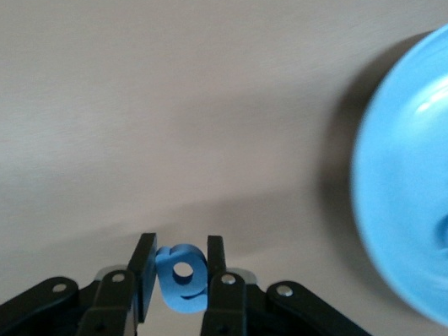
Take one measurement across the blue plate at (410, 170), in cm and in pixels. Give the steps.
Real span ≈ 14.9 cm
Opposite edges: (410, 50), (410, 304)
Apparent span = 304 − 50 = 254 px
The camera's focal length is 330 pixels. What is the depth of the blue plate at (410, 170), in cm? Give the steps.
Distance = focal length × real span / apparent span = 330 × 14.9 / 254 = 19.4 cm
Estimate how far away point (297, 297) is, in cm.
10.5
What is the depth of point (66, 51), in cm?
20.9
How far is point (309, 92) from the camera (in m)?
0.213
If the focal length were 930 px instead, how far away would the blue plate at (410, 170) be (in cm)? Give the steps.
Distance = focal length × real span / apparent span = 930 × 14.9 / 254 = 54.6 cm
